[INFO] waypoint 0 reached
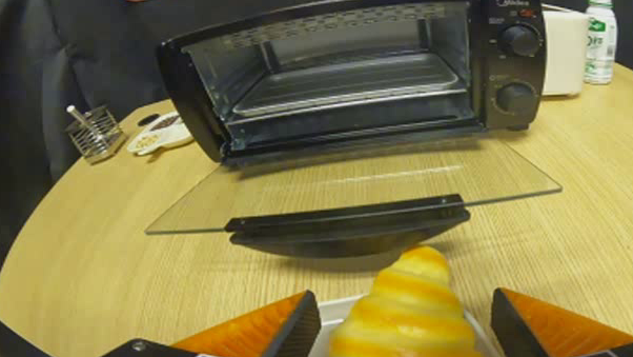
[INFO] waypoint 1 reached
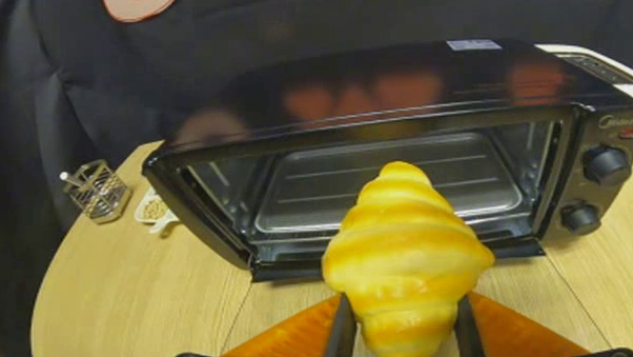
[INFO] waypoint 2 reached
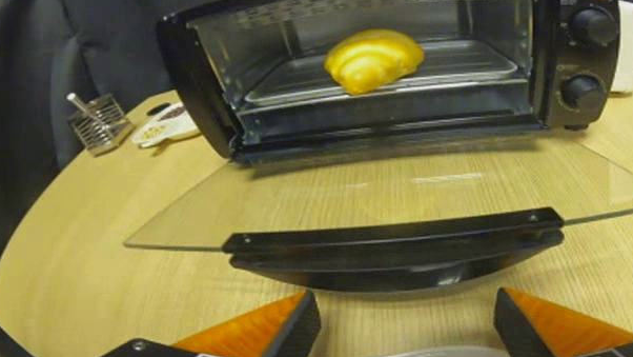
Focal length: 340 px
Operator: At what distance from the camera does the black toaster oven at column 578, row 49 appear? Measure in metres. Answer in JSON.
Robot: {"result_m": 0.191}
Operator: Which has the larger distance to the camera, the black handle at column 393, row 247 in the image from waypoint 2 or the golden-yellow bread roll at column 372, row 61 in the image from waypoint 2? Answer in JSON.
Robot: {"result": "golden-yellow bread roll"}
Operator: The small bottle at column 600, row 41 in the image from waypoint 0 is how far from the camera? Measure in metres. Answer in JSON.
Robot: {"result_m": 0.377}
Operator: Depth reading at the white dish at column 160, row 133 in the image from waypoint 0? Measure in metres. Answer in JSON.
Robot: {"result_m": 0.597}
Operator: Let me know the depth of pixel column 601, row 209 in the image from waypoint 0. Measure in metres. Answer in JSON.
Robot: {"result_m": 0.206}
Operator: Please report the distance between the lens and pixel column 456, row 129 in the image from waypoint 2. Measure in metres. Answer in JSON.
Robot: {"result_m": 0.280}
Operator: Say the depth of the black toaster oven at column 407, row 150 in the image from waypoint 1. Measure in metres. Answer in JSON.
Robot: {"result_m": 0.391}
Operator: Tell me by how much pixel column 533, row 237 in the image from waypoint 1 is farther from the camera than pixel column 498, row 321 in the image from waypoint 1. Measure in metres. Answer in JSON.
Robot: {"result_m": 0.172}
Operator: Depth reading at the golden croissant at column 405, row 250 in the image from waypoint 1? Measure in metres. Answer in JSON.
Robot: {"result_m": 0.125}
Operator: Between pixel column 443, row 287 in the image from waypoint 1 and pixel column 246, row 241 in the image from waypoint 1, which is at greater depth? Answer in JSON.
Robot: {"result": "pixel column 246, row 241 in the image from waypoint 1"}
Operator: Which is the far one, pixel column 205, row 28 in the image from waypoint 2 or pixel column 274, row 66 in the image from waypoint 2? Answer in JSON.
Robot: {"result": "pixel column 274, row 66 in the image from waypoint 2"}
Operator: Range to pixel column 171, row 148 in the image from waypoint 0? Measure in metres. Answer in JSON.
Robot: {"result_m": 0.554}
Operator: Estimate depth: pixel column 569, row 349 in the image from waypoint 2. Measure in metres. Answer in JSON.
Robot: {"result_m": 0.071}
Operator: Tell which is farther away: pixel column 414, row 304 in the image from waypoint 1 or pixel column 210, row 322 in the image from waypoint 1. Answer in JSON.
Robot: {"result": "pixel column 210, row 322 in the image from waypoint 1"}
